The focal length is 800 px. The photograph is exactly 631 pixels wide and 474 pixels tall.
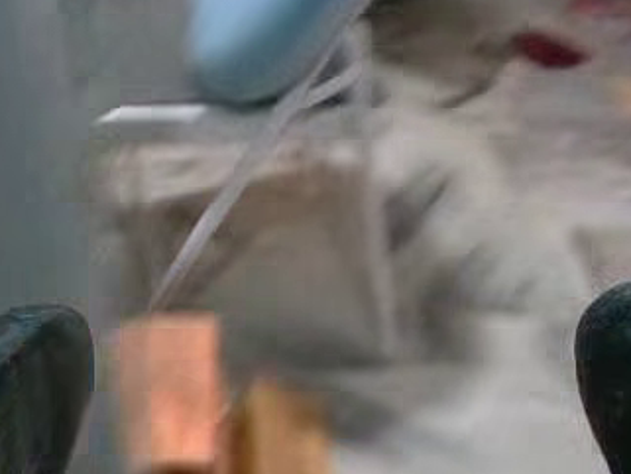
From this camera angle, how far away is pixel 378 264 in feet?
3.417

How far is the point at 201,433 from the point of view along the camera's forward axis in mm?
785

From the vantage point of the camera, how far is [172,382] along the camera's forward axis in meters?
0.831

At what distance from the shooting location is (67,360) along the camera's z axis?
0.090m

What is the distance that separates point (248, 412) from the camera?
95.6cm

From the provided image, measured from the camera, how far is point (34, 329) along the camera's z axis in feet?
0.276
